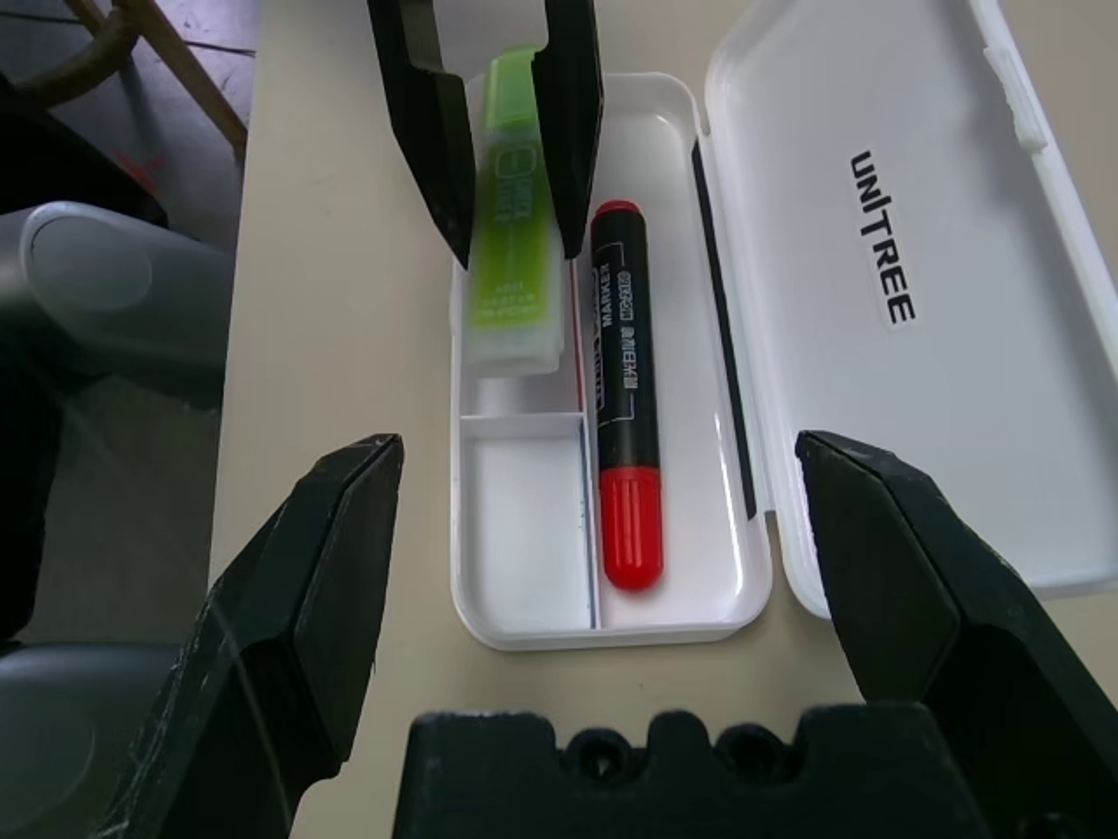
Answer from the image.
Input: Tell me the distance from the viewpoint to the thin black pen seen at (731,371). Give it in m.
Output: About 0.211m.
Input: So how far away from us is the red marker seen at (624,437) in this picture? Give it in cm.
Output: About 19.5cm.
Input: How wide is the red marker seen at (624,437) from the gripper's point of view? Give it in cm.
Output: About 1.6cm.
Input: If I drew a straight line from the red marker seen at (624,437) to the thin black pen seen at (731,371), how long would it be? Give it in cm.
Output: About 4.3cm.
